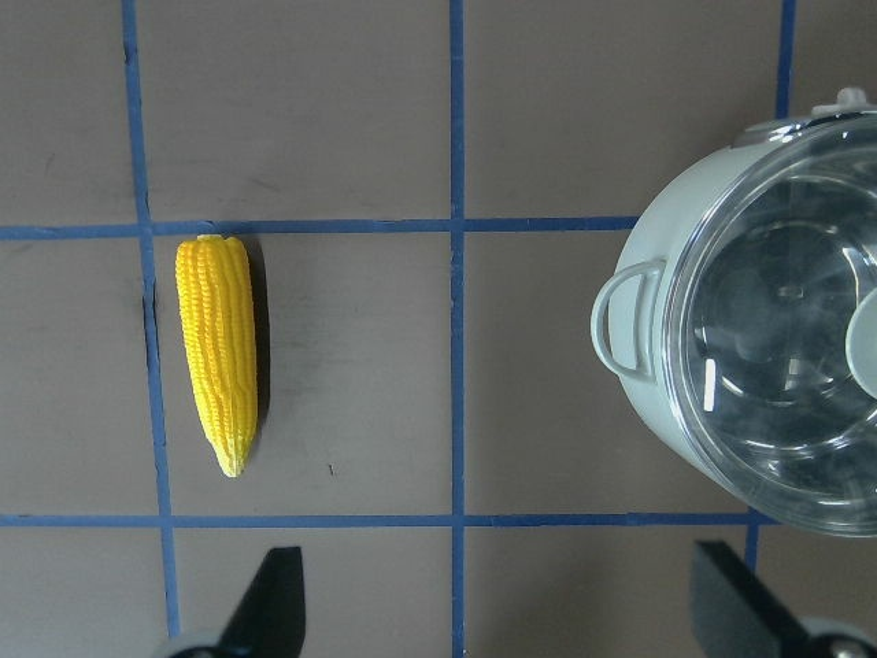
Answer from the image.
Where would the corn at <221, 351> land, top or bottom, once the image is given a quarter-turn counterclockwise?
Options: bottom | top

bottom

Which side of the corn at <221, 351> do I put my fingers on to slide it closer to the gripper, right or left, in the camera view?
Options: right | left

left

